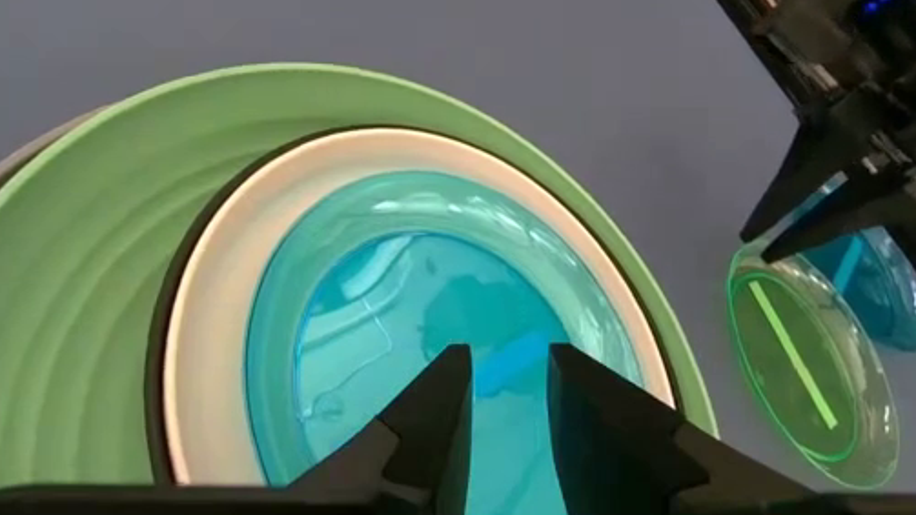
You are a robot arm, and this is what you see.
**For the next grasp on the large light green plate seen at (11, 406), shift left or shift right?**
left

**For alignment with the large light green plate, how much vertical motion in the tool frame does the gripper need?**
down 27 mm

